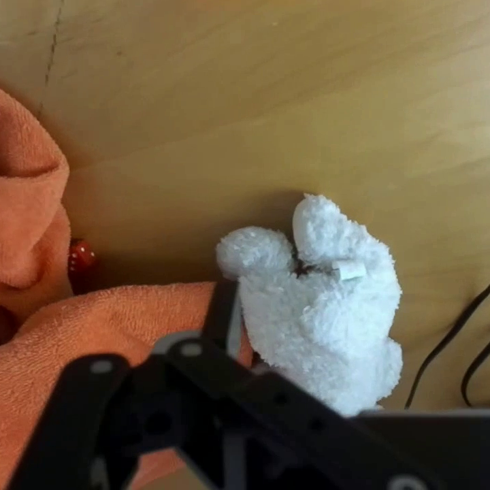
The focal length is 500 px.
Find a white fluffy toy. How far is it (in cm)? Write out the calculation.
Location: (317, 312)
Endpoints: (249, 338), (397, 278)
Apparent size = sqrt((397 - 249)^2 + (338 - 278)^2) = 160 px
Real size: about 9.0 cm
Depth = focal length * real size / apparent size = 500 * 9.0 / 160 = 28.1 cm
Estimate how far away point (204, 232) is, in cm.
32.1
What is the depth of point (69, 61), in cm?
27.9
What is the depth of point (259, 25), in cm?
26.7
